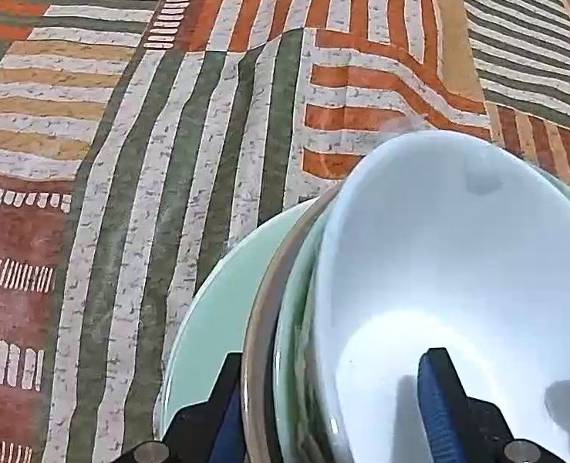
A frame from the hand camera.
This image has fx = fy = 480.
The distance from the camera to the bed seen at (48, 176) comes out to 20.0 cm.
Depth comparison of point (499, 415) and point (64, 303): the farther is point (64, 303).
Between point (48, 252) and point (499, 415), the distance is 17.8 cm.
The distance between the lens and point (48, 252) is 18.4 cm.
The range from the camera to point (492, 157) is 13.2 cm.
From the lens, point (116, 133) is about 21.6 cm away.
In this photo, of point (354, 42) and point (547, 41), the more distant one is point (547, 41).
